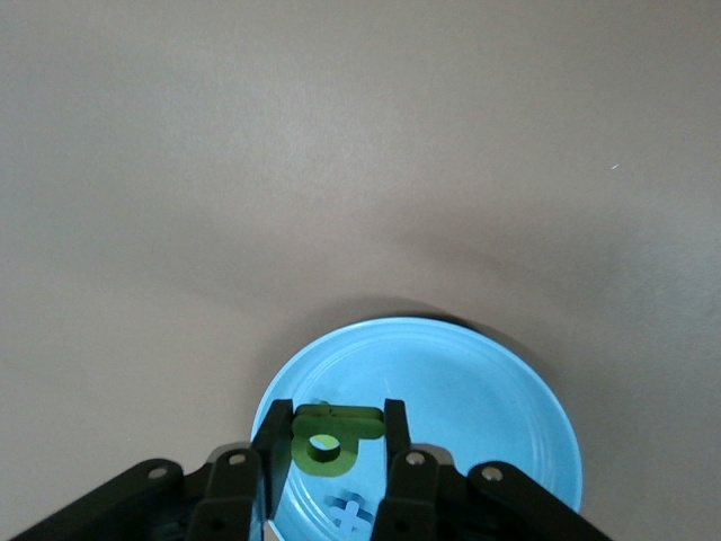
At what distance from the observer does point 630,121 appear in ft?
0.768

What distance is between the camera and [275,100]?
26.2cm

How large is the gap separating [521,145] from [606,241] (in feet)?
0.240

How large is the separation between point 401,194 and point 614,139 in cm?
12.0

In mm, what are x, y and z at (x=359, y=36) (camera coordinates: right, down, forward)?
(-2, -136, 248)

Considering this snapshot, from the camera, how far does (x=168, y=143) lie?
0.276m

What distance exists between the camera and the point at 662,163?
235 mm

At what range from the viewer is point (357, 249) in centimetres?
26.9

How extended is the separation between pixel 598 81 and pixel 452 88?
0.078 meters

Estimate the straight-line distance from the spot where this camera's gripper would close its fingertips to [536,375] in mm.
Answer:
131

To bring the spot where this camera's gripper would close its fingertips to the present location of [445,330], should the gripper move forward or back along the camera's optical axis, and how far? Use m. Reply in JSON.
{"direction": "forward", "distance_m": 0.088}

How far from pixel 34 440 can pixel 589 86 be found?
45.3cm

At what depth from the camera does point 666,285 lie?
24.6 centimetres

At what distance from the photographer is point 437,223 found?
0.851 ft

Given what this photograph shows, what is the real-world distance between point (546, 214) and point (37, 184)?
1.089 feet

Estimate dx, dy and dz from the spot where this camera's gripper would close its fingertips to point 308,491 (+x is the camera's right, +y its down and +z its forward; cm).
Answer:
(-2.8, 8.6, 13.2)

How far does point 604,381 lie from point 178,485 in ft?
0.800

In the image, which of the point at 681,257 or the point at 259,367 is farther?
the point at 259,367

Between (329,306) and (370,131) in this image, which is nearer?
(370,131)

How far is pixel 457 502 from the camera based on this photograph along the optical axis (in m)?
0.107

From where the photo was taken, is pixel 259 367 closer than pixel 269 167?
No

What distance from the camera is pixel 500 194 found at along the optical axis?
25.1 centimetres

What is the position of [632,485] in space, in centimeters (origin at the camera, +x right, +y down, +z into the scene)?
(16.7, 13.0, 26.9)

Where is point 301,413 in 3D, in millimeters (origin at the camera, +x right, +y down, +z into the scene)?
(-21, 47, 148)

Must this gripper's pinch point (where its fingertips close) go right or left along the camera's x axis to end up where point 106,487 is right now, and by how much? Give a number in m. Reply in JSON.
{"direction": "left", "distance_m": 0.051}
